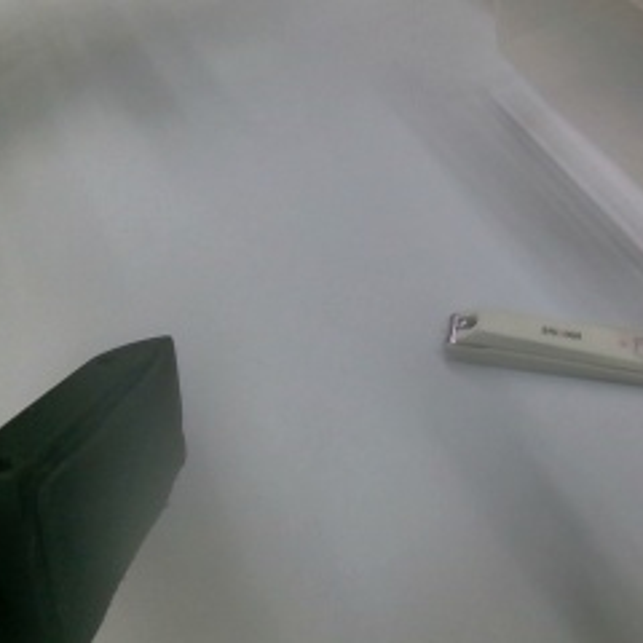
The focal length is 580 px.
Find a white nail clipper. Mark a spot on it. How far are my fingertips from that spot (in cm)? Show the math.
Where the fingertips would meet: pixel (441, 365), depth ≈ 11.2 cm
White nail clipper: pixel (496, 338), depth ≈ 17.6 cm
Forward = object depth − fingertip depth = 17.6 − 11.2 = 6.4 cm
Right of the fingertips ≈ 2.2 cm
Down from the fingertips ≈ -0.3 cm
Total distance = √(forward² + right² + down²) = √(6.4² + 2.2² + (-0.3)²) = 6.8 cm
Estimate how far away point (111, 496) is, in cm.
7.1
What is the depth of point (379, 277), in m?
0.208
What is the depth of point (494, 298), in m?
0.196
